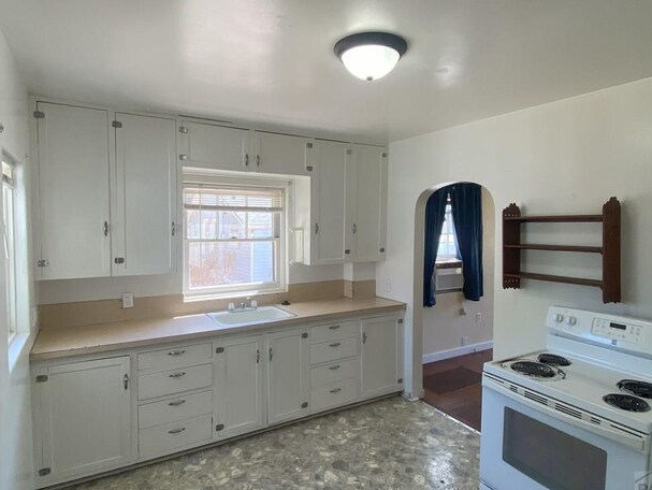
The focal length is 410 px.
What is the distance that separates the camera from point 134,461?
265 cm

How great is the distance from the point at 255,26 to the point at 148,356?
2.11 meters

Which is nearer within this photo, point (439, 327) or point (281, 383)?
point (281, 383)

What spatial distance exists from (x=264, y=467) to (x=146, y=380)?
0.96 m

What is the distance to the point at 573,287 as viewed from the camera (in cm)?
243

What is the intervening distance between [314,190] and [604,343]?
7.72ft

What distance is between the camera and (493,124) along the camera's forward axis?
9.52 feet

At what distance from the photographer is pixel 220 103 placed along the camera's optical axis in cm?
266

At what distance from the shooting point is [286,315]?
11.2 feet

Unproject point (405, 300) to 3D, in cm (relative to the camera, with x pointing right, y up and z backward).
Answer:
(74, -51, -377)

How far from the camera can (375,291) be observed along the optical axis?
13.7 ft

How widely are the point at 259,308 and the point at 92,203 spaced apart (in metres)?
1.55

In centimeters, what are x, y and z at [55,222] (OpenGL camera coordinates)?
(-171, 14, -260)

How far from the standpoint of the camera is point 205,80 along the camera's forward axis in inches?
87.1

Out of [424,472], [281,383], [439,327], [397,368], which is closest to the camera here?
[424,472]

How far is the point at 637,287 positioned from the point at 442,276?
2530 millimetres

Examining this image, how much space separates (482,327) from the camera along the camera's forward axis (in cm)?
509

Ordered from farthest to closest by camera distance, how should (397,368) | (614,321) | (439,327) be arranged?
1. (439,327)
2. (397,368)
3. (614,321)

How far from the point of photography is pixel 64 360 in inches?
95.5

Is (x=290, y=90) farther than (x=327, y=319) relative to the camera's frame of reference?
No

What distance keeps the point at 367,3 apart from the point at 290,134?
204 centimetres

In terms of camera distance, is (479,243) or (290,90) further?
(479,243)

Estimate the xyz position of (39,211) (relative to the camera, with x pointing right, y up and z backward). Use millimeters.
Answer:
(-1774, 210, -2541)
